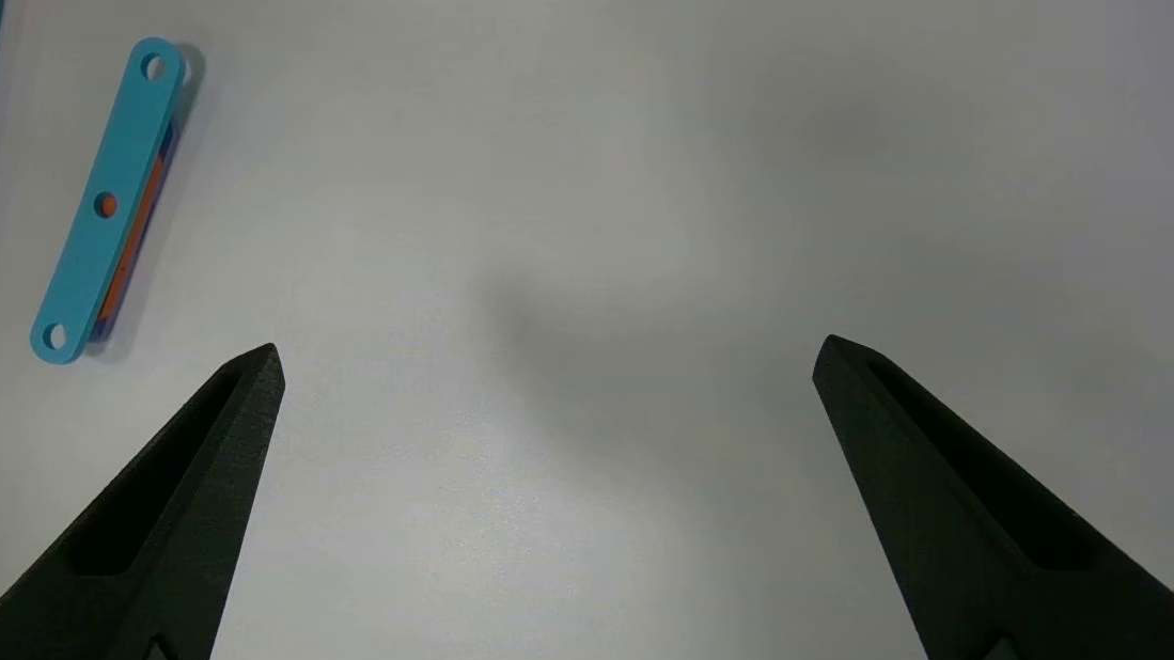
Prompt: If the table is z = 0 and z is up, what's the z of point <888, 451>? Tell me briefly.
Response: It's 4.7 inches up.

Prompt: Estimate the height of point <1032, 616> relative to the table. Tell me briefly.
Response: It's 5.8 inches up.

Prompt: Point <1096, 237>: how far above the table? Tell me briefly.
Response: It's 0.0 inches up.

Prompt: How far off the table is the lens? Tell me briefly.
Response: The camera is at 8.9 inches.

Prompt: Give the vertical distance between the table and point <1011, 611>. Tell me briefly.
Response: It's 5.6 inches up.

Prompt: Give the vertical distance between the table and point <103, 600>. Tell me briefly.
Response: It's 6.5 inches up.

